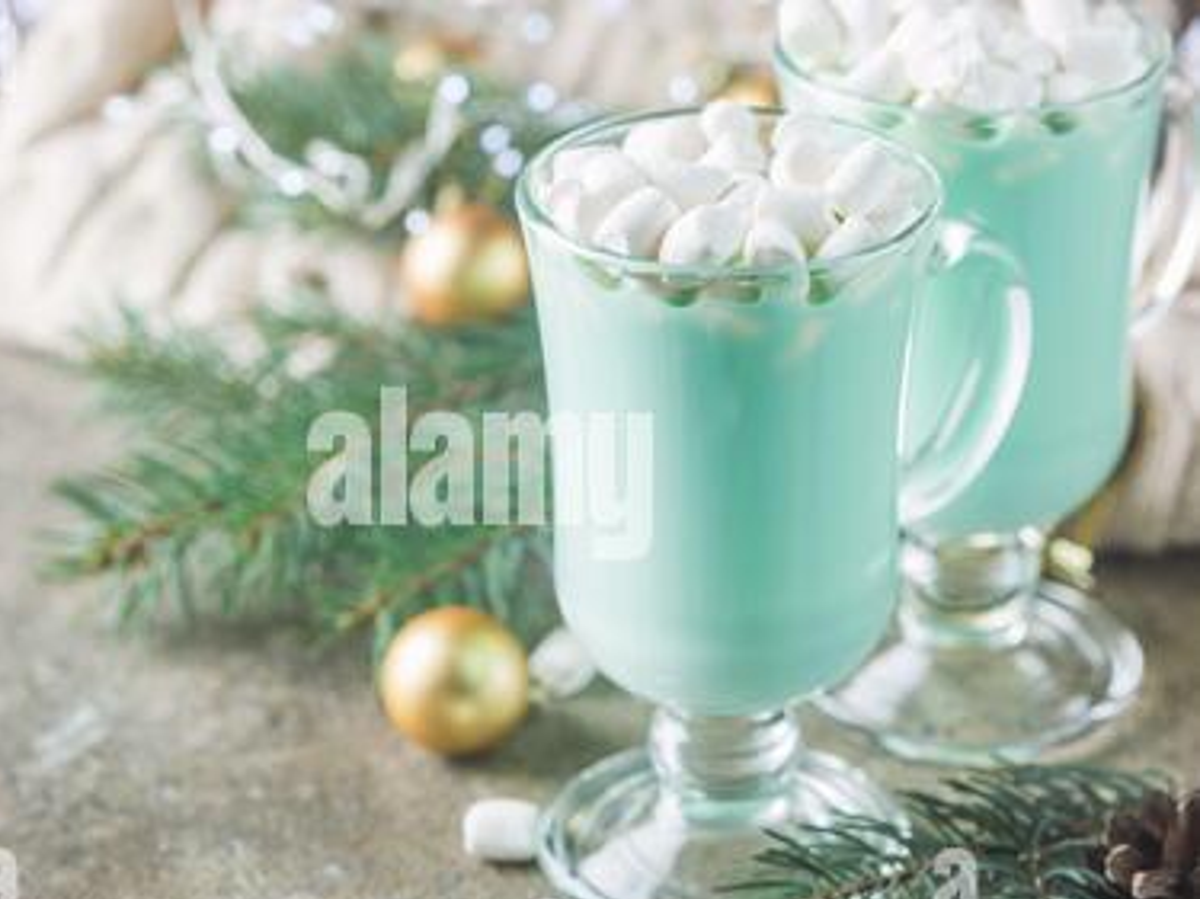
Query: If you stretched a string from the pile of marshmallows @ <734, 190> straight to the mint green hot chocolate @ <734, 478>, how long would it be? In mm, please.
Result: Straight line: 50 mm.
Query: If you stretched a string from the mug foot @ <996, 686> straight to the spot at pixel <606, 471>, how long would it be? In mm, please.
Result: Straight line: 154 mm.
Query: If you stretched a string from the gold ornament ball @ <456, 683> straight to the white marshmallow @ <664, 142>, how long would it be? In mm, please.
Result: Straight line: 132 mm.
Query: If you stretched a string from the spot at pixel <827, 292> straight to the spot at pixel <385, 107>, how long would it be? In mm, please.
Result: Straight line: 290 mm.
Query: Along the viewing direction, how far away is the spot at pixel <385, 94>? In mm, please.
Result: That's 931 mm.
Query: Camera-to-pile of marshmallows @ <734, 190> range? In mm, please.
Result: Maybe 668 mm.
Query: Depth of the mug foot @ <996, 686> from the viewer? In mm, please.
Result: Its depth is about 794 mm.
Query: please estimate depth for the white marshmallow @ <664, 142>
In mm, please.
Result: It's about 685 mm away.
